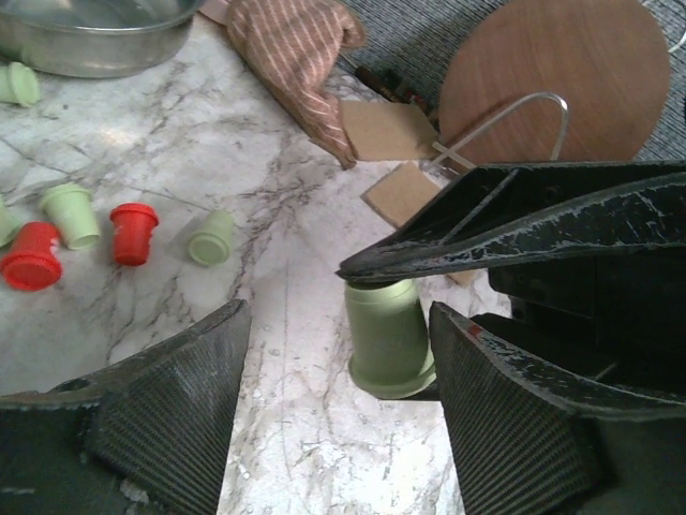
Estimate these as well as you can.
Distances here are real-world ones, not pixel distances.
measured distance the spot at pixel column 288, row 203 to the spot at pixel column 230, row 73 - 7.9 inches
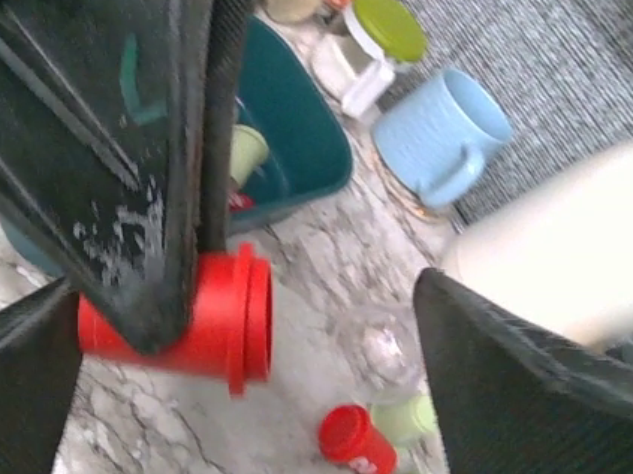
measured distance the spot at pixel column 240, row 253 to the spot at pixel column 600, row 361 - 3.2 inches
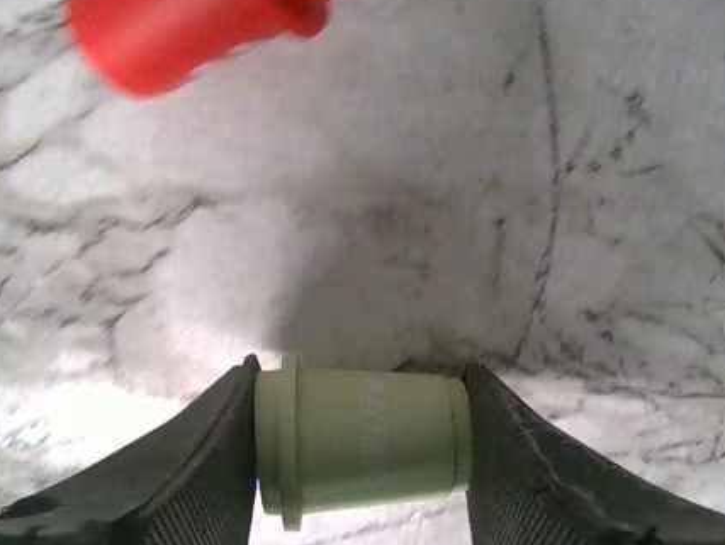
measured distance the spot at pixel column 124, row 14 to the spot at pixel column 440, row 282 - 3.2 inches
